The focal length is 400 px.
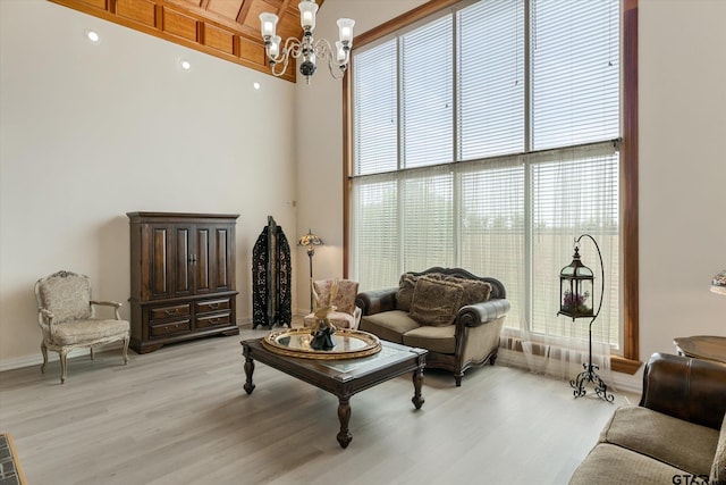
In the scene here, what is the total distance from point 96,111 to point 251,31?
2753 mm

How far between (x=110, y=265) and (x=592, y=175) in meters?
5.73

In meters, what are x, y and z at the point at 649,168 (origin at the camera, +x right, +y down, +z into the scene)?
(2.62, -0.68, 3.65)

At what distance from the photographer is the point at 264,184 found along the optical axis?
6758mm

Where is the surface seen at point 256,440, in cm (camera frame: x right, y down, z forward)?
(-75, 140, 282)

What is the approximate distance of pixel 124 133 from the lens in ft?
17.1

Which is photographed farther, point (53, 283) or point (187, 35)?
point (187, 35)

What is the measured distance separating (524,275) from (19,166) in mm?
5757

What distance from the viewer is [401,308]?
16.2 ft

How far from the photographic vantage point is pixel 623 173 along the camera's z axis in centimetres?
379

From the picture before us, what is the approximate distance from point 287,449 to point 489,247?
3.12 metres

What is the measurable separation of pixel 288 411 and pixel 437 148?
3666 millimetres

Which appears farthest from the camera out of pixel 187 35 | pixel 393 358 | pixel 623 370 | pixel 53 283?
pixel 187 35

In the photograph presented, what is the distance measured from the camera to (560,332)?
4.16 m

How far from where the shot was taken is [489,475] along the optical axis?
7.93 feet

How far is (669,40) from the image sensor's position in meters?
3.55

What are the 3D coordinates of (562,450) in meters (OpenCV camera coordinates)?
(1.35, 1.41, 2.70)

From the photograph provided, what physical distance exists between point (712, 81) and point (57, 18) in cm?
681

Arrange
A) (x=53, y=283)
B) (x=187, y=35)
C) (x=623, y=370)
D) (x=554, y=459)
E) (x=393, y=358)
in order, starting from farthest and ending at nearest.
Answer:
(x=187, y=35)
(x=53, y=283)
(x=623, y=370)
(x=393, y=358)
(x=554, y=459)

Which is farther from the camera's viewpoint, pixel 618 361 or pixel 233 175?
pixel 233 175

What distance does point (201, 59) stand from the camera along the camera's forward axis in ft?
19.4

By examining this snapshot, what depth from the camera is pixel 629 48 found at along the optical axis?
3.75 metres

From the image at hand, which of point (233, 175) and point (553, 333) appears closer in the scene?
point (553, 333)
